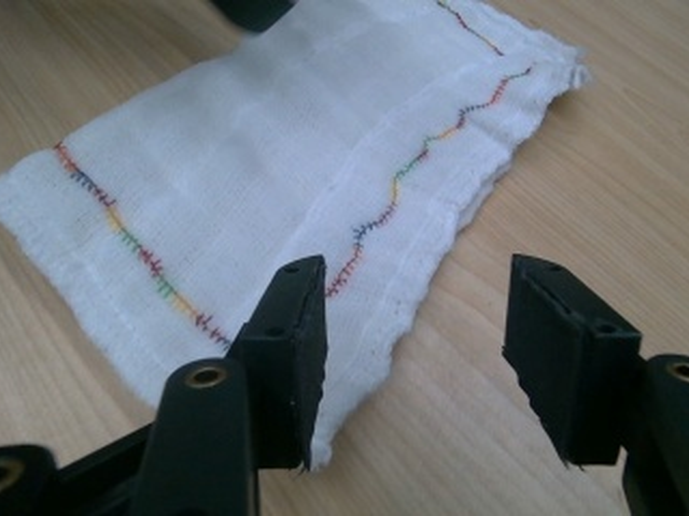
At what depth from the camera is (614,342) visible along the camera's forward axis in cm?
6.7

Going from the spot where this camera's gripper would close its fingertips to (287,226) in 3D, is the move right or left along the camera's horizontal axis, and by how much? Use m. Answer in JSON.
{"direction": "left", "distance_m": 0.039}

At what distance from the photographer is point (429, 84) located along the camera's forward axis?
0.776 feet

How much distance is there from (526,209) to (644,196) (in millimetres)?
67

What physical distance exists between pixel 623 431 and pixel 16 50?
0.274 metres

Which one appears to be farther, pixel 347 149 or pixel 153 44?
pixel 153 44

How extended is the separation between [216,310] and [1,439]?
69 mm

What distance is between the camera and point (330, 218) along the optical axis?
18.9cm

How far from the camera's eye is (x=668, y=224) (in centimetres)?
21.2

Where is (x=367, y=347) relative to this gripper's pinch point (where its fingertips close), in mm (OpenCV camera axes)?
(-9, 23, 52)

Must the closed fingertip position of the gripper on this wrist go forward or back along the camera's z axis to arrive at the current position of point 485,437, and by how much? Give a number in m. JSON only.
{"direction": "forward", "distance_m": 0.042}

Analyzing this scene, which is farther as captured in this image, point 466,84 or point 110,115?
point 466,84

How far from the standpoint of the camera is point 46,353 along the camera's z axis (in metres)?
0.153

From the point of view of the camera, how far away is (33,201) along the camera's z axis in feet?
0.595

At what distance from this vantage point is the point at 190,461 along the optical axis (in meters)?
0.054

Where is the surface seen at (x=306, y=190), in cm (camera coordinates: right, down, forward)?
(-1.5, -2.8, 19.7)

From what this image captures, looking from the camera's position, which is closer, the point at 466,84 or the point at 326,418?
the point at 326,418

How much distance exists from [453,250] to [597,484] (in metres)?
0.098

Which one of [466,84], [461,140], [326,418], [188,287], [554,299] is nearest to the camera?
[554,299]

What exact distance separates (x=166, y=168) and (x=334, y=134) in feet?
0.239

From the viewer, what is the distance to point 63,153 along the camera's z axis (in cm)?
19.4

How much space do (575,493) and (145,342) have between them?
0.150 metres

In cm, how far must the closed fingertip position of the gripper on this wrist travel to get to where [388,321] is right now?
5.9

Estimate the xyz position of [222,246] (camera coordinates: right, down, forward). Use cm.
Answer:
(-4.6, -0.4, 18.1)

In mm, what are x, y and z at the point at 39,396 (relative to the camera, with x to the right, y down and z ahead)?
(-91, 42, 146)

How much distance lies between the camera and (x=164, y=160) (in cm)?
19.8

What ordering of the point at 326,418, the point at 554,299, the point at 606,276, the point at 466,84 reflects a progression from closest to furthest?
the point at 554,299
the point at 326,418
the point at 606,276
the point at 466,84
